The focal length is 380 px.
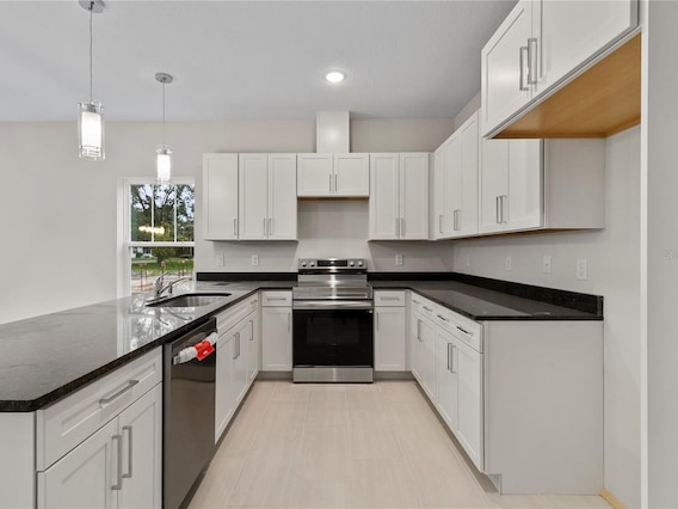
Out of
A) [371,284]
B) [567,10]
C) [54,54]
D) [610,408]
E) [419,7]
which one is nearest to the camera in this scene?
[567,10]

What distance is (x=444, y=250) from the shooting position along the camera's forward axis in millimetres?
4224

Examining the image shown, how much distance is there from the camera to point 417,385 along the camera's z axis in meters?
3.58

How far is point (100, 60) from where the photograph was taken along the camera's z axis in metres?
2.79

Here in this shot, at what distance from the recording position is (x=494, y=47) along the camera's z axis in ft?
6.16

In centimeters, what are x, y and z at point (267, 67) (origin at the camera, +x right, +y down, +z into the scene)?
(-56, -147, 295)

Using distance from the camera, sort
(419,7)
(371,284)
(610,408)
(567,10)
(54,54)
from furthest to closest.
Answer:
(371,284) → (54,54) → (419,7) → (610,408) → (567,10)

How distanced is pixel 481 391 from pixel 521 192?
43.5 inches

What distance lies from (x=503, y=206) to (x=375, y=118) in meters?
2.24

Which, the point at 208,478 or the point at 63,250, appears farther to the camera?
the point at 63,250

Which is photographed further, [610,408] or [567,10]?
[610,408]

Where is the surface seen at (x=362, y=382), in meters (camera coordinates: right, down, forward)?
(0.22, 1.22, 3.59)

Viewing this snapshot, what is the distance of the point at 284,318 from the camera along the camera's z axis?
3651 mm

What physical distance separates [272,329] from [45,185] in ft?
10.1

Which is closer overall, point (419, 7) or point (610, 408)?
point (610, 408)

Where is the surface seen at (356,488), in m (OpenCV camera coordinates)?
(0.09, 1.25, 2.02)

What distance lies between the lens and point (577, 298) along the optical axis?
2116 mm

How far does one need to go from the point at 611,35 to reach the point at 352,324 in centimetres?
285

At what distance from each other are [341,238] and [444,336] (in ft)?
6.23

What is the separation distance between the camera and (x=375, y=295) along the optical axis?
3.66m

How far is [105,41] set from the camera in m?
2.54

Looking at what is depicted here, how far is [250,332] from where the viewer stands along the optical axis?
10.7ft

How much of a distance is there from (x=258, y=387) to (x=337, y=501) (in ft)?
5.75
